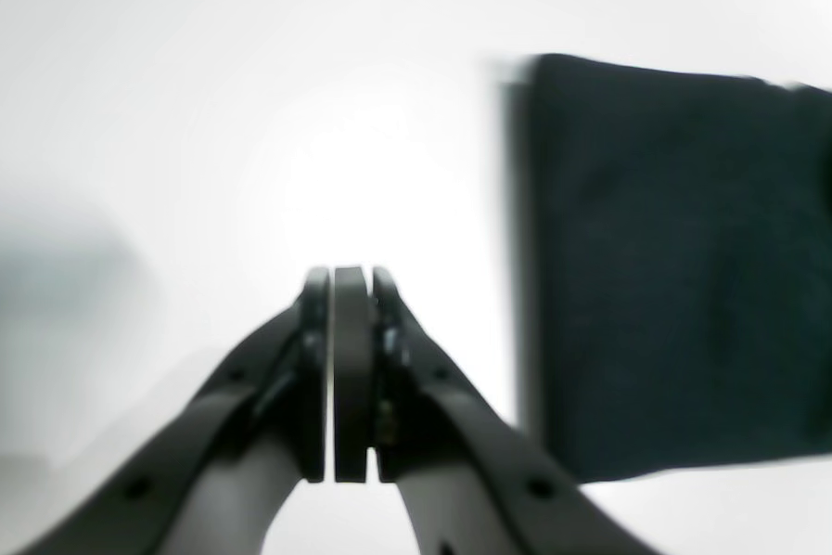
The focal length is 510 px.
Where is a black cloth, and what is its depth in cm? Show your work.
Location: (726, 199)
Opposite edges: (719, 76), (719, 464)
Size in the image = 464 - 76 = 388 px
Physical size ≈ 18.5 cm
Distance = focal length × physical size / size in the image = 510 × 18.5 / 388 = 24.3 cm
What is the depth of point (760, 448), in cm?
24.1
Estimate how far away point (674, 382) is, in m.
0.233
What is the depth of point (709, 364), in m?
0.236
